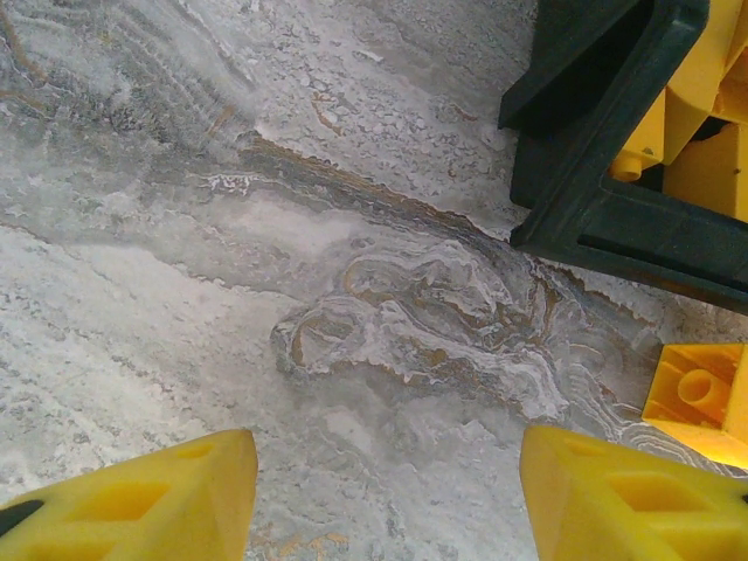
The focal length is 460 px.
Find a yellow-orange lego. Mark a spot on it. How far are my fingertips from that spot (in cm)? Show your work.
Where the fingertips would meet: pixel (386, 453), depth ≈ 9.3 cm
Yellow-orange lego: pixel (697, 402), depth ≈ 15.5 cm
Ahead = object depth - fingertip depth = 15.5 - 9.3 = 6.2 cm
Right of the fingertips ≈ 10.7 cm
Down from the fingertips ≈ 0.6 cm
Straight-line distance = √(ahead² + right² + down²) = √(6.2² + 10.7² + 0.6²) = 12.4 cm
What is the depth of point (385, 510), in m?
0.140
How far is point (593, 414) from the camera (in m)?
0.165
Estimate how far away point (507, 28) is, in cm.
18.0
